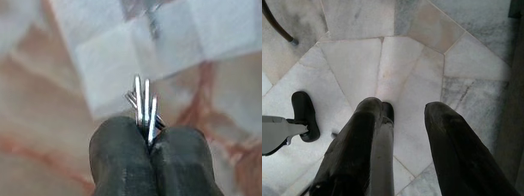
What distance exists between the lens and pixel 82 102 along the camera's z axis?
0.196 metres

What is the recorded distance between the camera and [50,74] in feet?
0.637

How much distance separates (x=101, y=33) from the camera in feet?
0.617

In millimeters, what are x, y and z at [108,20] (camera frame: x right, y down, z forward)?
(-12, -41, 186)

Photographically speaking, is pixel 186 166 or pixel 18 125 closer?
pixel 186 166

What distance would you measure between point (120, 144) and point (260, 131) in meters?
0.133

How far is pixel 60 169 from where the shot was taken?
0.206 meters

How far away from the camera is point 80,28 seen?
0.617 feet

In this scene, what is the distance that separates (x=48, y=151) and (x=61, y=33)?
70 millimetres

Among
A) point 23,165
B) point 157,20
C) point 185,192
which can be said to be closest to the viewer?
point 185,192

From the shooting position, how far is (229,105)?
0.193m

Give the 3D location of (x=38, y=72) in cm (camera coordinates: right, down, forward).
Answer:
(-5.2, -1.4, 19.4)

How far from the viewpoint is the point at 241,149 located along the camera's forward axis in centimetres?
19.8

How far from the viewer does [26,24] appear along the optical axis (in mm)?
189

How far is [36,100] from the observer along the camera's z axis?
19.8 centimetres

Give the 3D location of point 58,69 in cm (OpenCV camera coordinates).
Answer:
(-4.0, -1.5, 19.3)

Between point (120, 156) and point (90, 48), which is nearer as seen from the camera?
point (120, 156)

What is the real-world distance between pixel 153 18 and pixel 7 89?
9.1 cm

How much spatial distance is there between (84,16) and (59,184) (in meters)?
0.101

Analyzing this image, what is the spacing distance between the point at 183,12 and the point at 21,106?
0.342ft

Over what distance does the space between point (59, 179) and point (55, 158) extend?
0.014 metres

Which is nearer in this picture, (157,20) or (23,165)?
(157,20)

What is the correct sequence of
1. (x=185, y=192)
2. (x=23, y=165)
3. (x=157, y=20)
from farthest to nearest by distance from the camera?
(x=23, y=165) → (x=157, y=20) → (x=185, y=192)
